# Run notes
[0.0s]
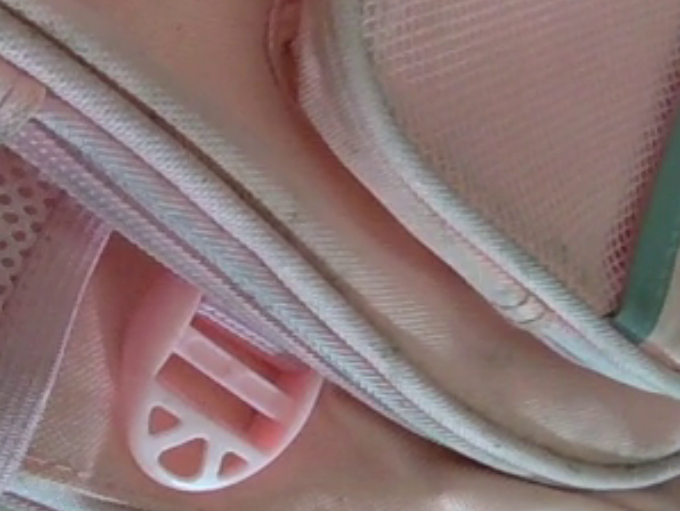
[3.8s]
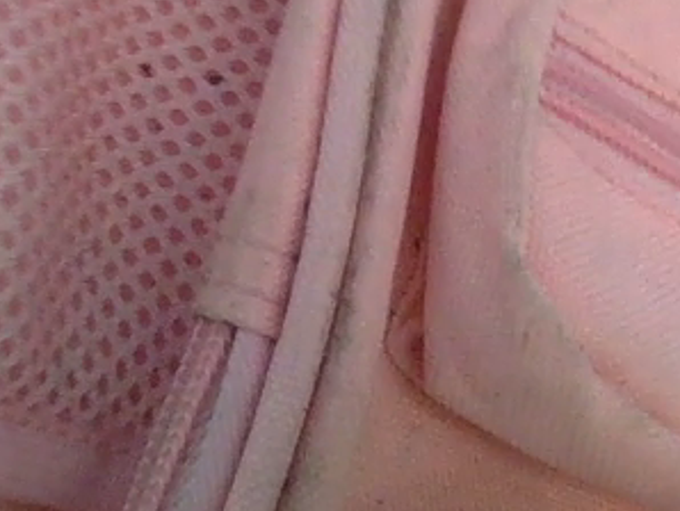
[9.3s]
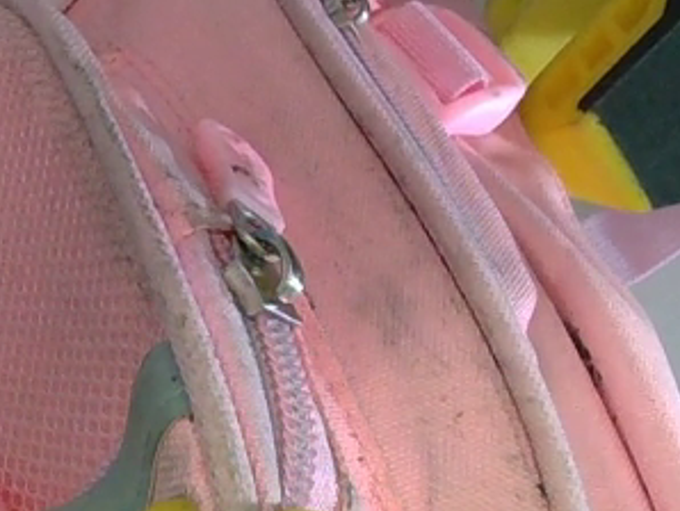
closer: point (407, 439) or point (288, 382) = Point (288, 382)
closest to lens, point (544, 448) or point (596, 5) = Point (544, 448)
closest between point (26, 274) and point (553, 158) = Point (26, 274)
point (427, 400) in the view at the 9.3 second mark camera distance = 5.6 inches
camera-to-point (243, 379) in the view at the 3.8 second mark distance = 3.3 inches
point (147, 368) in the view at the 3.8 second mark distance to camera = 3.8 inches
